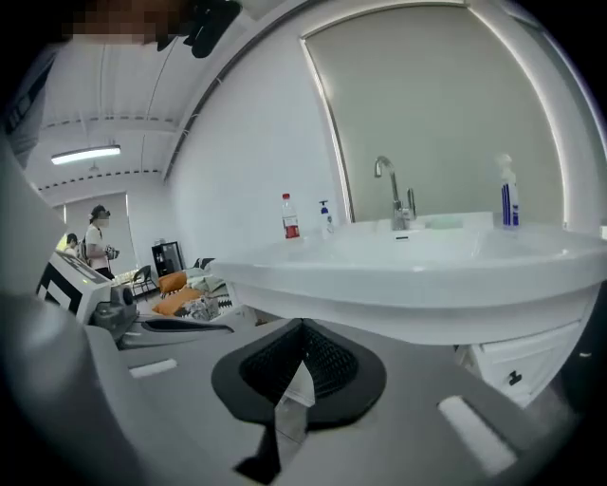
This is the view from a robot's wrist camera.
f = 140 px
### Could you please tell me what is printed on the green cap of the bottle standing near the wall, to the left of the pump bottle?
The cap is actually red.

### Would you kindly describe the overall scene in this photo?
This is a wide, fisheye view of a bright indoor room, with a white washbasin and several toiletry-like items in front of a large framed panel on the wall. A dark gripper-like piece holding a pale, pointed strip is in the foreground. In the background on the left, a person in a cap stands near some furniture and orange cushion-like items.

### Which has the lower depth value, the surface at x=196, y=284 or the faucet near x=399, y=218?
The faucet near x=399, y=218.

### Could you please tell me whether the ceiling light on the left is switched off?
No, the ceiling light is on.

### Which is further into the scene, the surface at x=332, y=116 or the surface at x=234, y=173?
The surface at x=234, y=173.

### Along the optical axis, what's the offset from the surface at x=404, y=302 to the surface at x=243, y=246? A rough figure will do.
About 39 inches.

